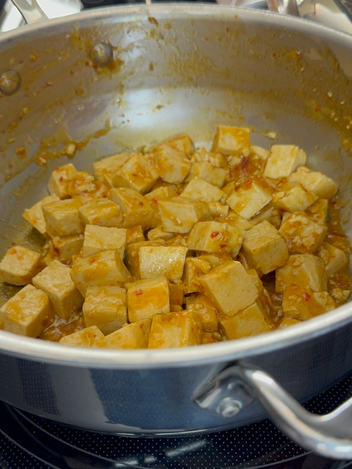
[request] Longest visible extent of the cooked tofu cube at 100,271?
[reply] 0.026 m
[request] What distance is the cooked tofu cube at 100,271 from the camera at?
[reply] 0.290 m
